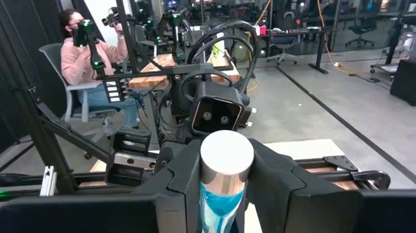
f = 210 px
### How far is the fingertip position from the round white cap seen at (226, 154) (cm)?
Something like 2.2 cm.

